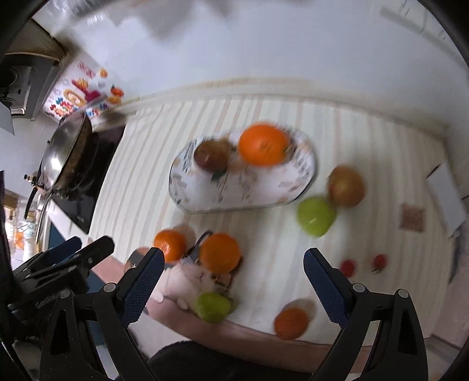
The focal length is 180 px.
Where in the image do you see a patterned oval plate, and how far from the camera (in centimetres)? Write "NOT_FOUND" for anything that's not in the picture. <187, 187>, 35.6 centimetres
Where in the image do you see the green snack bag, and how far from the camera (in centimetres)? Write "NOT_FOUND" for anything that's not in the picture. NOT_FOUND
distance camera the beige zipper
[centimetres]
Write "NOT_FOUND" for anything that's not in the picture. NOT_FOUND
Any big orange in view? yes
